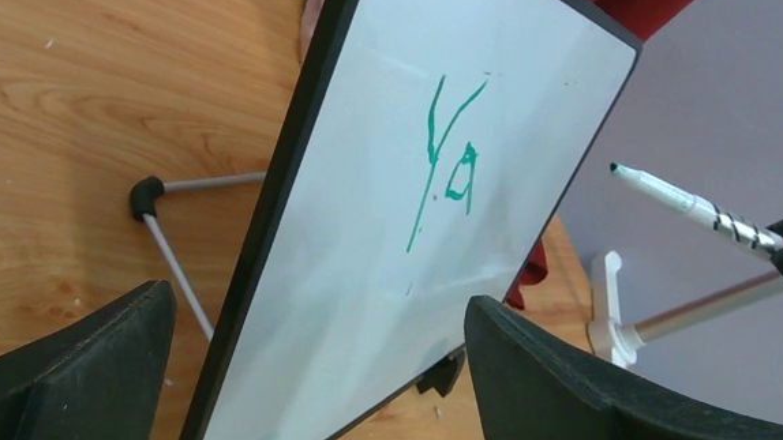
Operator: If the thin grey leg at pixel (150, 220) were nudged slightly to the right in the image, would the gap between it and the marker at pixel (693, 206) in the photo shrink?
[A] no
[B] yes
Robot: B
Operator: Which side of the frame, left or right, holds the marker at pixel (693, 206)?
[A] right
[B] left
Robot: A
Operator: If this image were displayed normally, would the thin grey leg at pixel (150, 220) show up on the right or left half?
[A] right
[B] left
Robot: B
